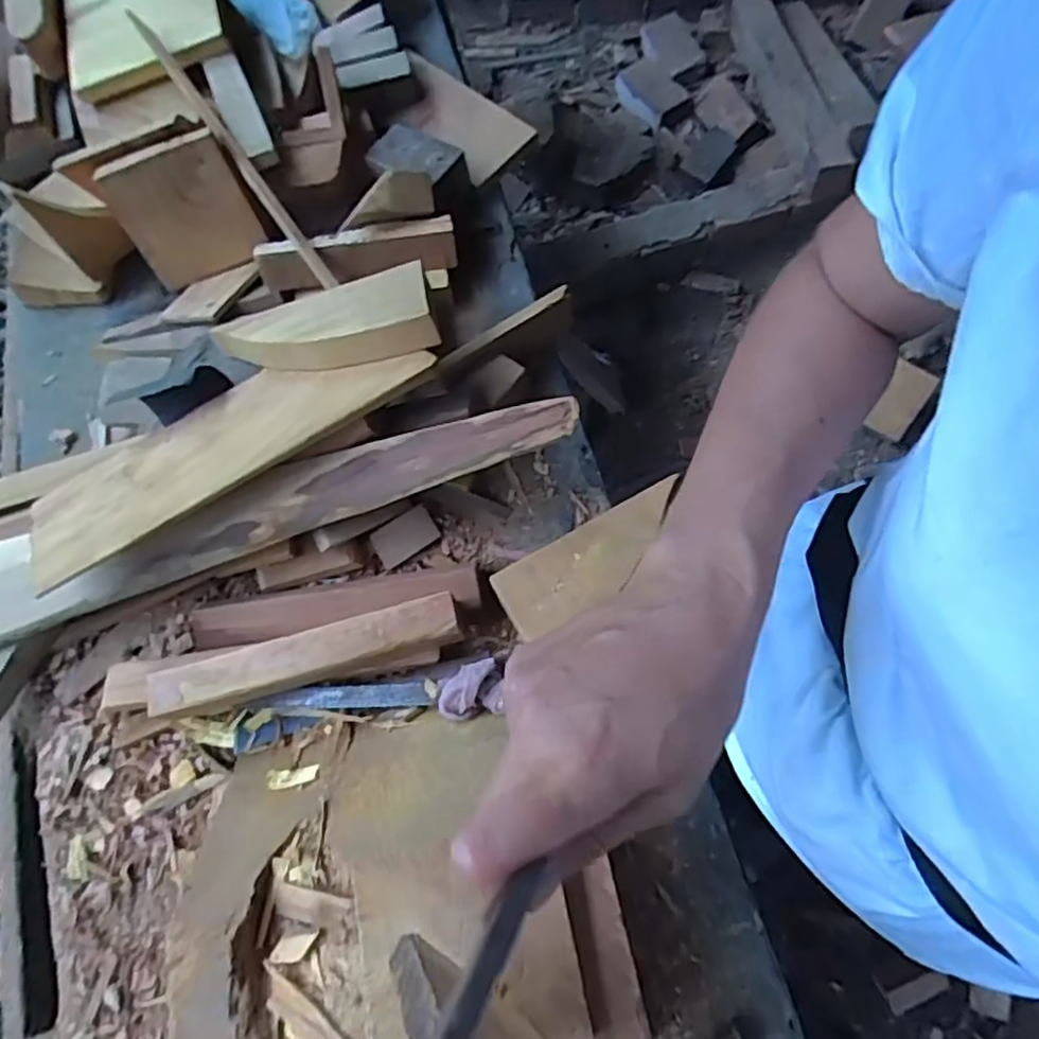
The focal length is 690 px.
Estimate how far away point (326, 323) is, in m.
0.68
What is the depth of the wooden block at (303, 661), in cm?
64.9
